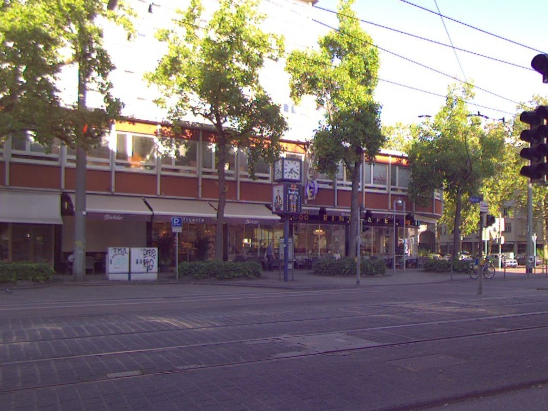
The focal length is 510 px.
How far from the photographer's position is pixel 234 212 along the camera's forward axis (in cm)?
2802

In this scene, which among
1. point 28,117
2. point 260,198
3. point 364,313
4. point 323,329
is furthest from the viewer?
point 260,198

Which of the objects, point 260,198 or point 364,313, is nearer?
point 364,313

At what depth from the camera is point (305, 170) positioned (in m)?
32.2

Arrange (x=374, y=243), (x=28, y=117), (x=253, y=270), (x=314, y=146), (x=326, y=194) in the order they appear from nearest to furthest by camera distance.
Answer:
(x=28, y=117)
(x=253, y=270)
(x=314, y=146)
(x=326, y=194)
(x=374, y=243)

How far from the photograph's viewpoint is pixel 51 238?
28052 mm

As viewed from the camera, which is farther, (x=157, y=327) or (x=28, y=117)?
(x=28, y=117)

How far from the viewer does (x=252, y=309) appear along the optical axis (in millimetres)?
11199

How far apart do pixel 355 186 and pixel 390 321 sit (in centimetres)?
2549

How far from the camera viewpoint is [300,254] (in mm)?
32803

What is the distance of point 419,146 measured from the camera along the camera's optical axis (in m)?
32.2

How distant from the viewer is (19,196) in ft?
83.9

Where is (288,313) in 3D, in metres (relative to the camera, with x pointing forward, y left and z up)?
(10.41, -0.30, -2.13)

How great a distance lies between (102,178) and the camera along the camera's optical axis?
2734 cm

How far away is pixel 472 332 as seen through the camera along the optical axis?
772 centimetres

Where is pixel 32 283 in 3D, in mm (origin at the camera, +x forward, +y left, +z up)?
(20265, 8926, -2844)

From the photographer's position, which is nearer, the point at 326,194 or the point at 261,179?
the point at 261,179

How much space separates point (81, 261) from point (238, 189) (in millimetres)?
10196

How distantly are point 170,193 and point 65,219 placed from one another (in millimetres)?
5441

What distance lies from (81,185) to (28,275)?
7058 millimetres

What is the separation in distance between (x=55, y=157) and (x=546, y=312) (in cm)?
2353

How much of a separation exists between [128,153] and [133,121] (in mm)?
5927

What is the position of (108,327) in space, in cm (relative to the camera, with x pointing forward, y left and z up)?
(879, 271, -196)
